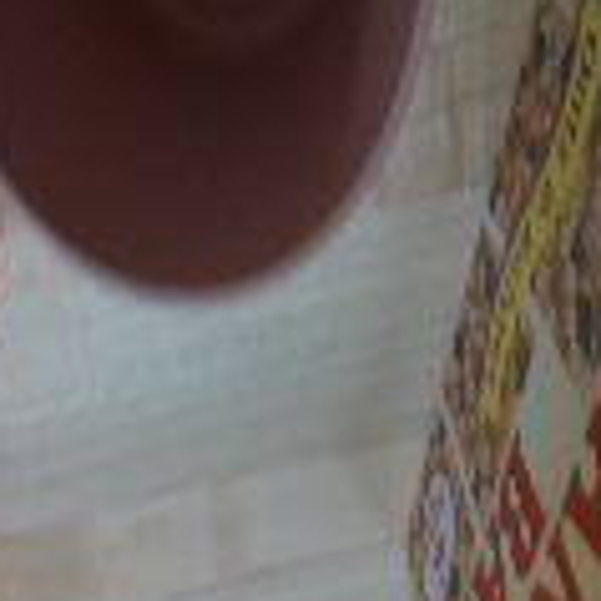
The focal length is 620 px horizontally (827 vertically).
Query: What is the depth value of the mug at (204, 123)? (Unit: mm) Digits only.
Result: 151
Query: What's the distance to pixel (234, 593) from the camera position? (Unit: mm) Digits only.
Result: 248
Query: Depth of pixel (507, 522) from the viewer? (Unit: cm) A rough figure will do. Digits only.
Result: 16
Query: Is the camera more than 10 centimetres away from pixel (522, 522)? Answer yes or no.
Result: Yes.
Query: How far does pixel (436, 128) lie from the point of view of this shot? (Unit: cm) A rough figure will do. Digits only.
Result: 19
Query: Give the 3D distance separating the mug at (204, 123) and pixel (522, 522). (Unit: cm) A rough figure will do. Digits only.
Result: 11
